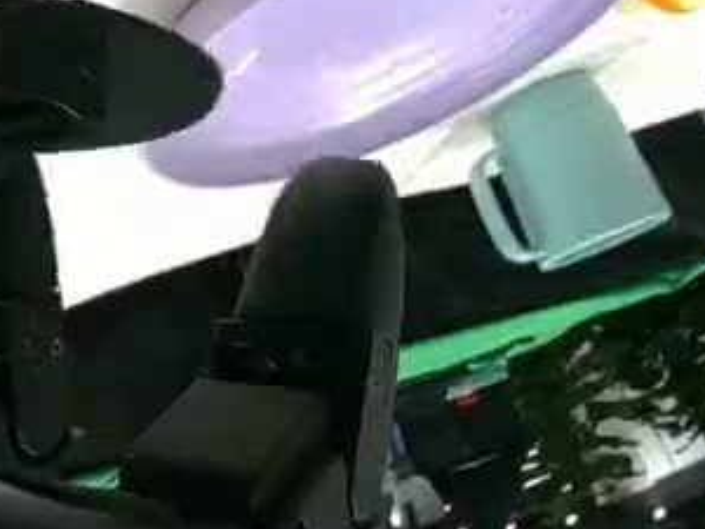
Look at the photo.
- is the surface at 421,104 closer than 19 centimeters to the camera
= No.
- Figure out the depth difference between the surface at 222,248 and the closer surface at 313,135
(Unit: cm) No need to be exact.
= 18
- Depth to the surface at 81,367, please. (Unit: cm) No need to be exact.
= 88
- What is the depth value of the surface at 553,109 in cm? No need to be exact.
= 53
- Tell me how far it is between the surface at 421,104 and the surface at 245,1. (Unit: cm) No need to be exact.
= 18
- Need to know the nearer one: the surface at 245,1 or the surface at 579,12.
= surface at 245,1
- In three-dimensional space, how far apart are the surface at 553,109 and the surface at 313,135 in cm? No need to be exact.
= 17
